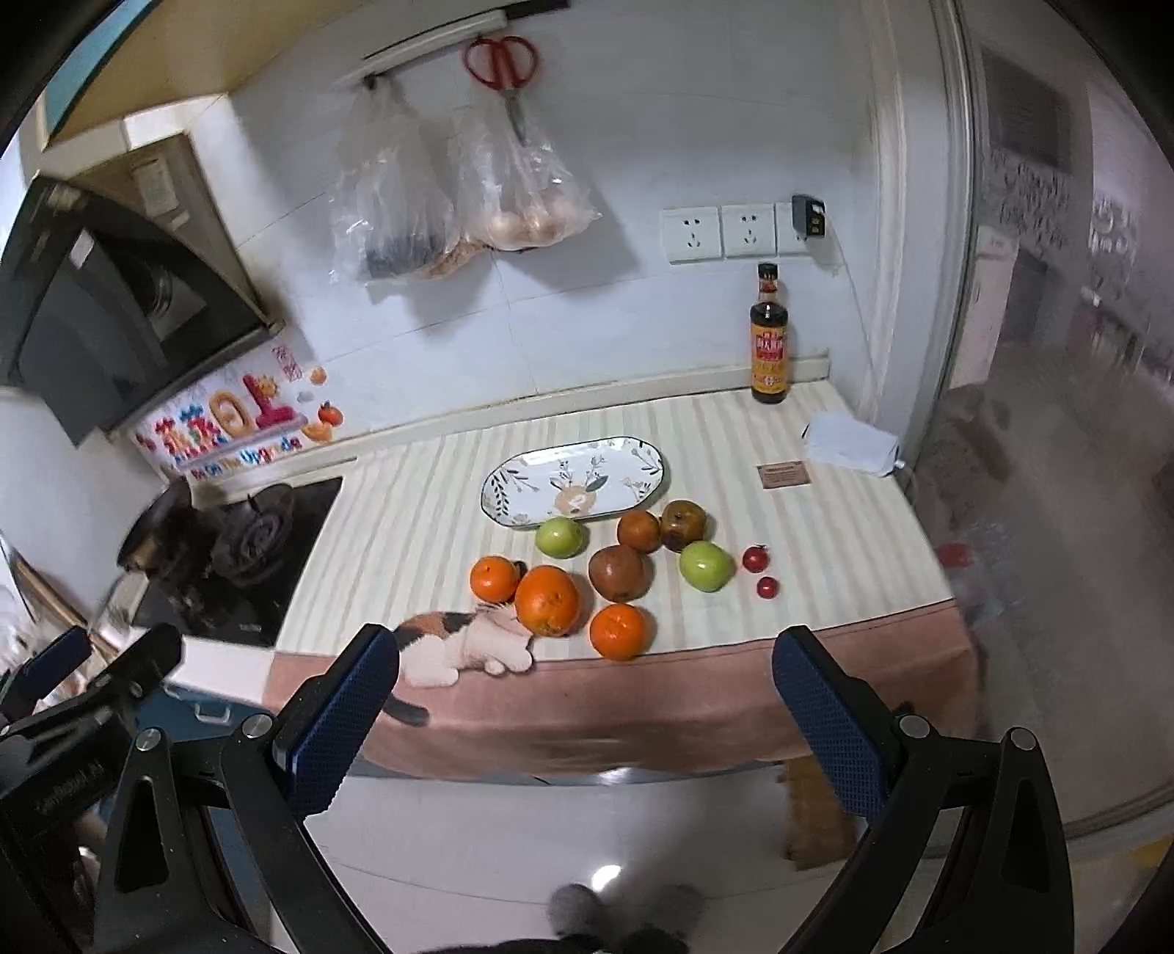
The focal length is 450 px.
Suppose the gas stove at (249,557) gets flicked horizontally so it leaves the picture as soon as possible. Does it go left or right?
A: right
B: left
B
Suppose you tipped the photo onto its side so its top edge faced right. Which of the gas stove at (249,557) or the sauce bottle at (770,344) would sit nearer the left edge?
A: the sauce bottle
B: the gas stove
B
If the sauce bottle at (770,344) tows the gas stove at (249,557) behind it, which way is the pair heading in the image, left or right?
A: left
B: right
B
